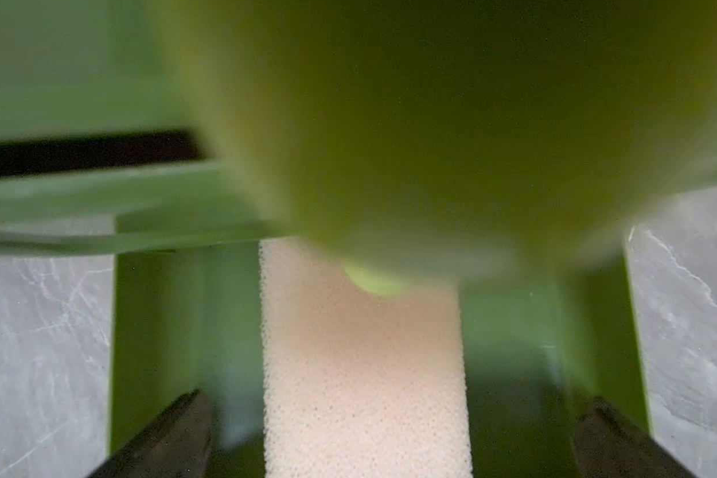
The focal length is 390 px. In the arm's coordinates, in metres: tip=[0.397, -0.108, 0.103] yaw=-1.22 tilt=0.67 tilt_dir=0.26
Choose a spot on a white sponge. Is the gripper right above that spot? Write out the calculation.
White sponge: pixel (368, 471)
Spot straight below the gripper: (371, 346)
Gap right in the picture ≈ -0.003 m
Gap up in the picture ≈ -0.032 m
Picture right, in the arm's axes = (cos(yaw), sin(yaw)) = (cos(-1.22), sin(-1.22)) = (0.344, -0.939)
Picture up, in the arm's axes = (-sin(yaw), cos(yaw)) = (0.939, 0.344)
Move = gap right × picture right + gap up × picture up = -0.003 × (0.344, -0.939) + (-0.032) × (0.939, 0.344) = (-0.031, -0.008) m
New position = tip + move = (0.397, -0.108) + (-0.031, -0.008) = (0.366, -0.116) m
Length of the move = √((-0.031)² + (-0.008)²) = 0.032 m
Lined up (within 0.02 m)? 0.032 ≥ 0.02, so no
